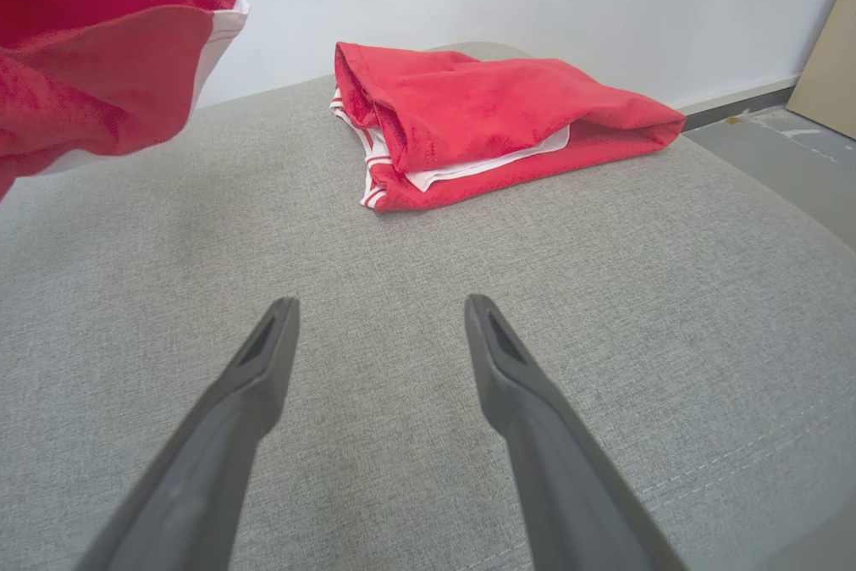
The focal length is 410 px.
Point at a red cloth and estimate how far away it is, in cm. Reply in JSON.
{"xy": [461, 110], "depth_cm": 27.3}
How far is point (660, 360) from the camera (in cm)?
18.9
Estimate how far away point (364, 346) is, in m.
0.203
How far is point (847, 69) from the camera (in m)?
0.757
